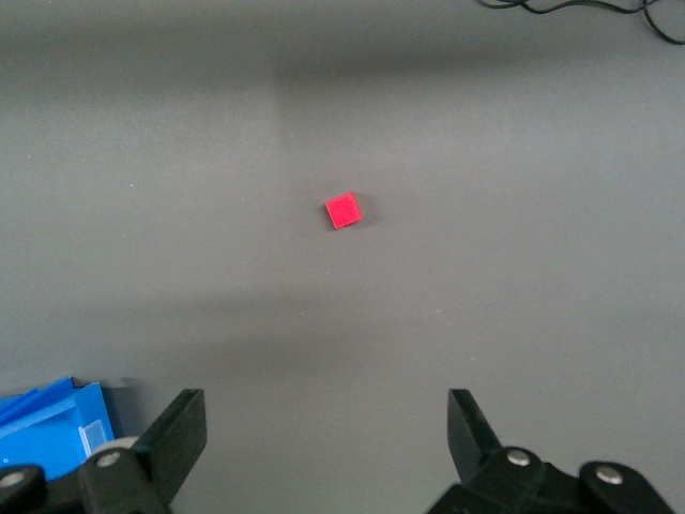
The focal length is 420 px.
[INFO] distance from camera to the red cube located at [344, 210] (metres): 0.530
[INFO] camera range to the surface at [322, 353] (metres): 0.596
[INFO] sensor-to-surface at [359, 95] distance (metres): 0.531
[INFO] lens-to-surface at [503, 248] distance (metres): 0.557
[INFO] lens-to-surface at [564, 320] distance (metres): 0.570
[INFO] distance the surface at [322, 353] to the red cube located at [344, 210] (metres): 0.212
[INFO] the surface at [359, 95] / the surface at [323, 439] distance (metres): 0.492
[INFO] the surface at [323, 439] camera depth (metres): 0.621
